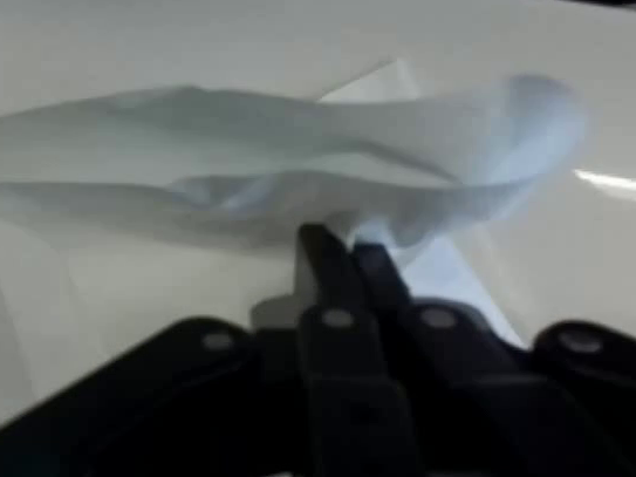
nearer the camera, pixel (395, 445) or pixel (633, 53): pixel (395, 445)
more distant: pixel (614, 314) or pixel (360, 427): pixel (614, 314)
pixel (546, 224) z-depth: 27 cm
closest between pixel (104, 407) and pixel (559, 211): pixel (104, 407)
